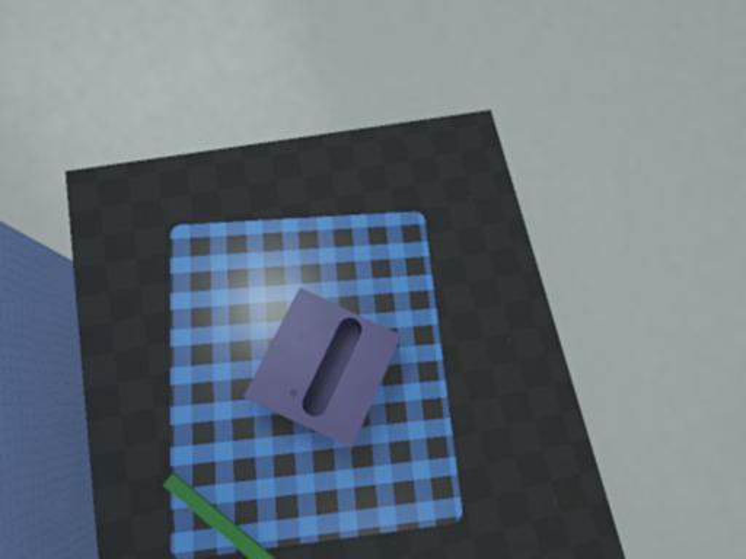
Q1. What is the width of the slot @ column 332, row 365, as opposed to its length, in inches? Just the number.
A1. 1.3

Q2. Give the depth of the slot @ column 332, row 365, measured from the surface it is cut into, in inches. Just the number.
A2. 1.8

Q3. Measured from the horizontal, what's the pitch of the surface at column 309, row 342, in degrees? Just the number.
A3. 1

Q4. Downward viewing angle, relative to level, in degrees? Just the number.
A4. 75

